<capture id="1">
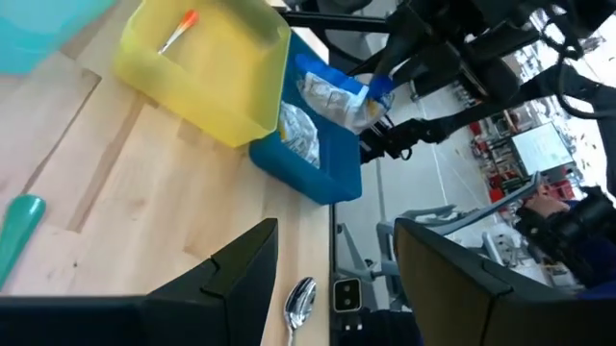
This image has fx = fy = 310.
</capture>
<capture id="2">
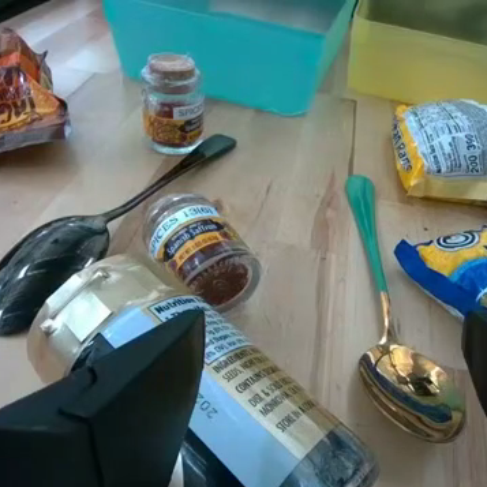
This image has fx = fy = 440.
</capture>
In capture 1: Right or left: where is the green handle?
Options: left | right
left
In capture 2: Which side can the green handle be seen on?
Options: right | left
right
